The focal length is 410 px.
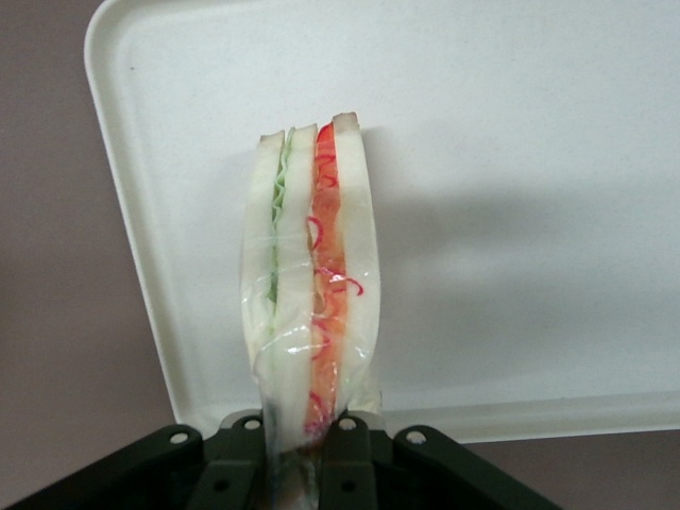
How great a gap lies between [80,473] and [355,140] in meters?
0.137

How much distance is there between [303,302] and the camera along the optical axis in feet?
0.414

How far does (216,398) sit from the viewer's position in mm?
263

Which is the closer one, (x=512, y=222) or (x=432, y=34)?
(x=432, y=34)

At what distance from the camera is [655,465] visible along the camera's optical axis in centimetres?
26.1

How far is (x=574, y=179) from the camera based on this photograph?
216mm

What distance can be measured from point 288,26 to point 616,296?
0.755 feet

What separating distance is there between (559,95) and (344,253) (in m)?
0.153

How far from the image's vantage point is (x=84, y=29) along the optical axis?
212 mm

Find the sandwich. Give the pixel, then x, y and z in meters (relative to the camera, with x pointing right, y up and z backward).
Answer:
(311, 318), at (-0.009, -0.017, -0.124)

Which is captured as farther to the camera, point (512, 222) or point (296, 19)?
point (512, 222)

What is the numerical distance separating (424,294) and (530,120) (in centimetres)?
10.7

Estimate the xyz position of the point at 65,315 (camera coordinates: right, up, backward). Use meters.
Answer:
(-0.174, -0.034, -0.256)

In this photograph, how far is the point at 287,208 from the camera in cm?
14.6

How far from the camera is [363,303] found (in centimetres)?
13.0

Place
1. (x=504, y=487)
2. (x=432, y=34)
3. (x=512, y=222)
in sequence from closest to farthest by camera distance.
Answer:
(x=504, y=487) → (x=432, y=34) → (x=512, y=222)

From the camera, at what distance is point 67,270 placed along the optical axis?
9.77 inches

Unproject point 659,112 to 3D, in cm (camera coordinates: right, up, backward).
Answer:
(15.9, 7.5, -20.6)
